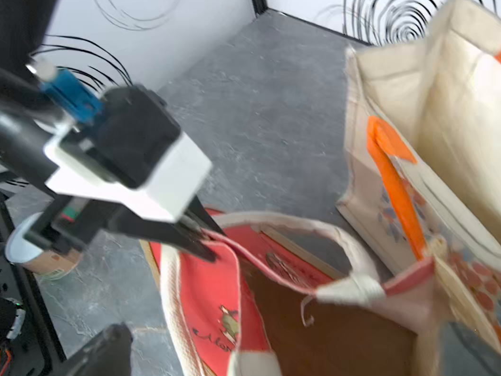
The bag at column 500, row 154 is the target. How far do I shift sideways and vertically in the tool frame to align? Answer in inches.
7.9in to the right, 1.8in down

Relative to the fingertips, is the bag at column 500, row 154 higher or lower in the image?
higher

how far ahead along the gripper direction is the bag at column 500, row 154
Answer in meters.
about 0.210m

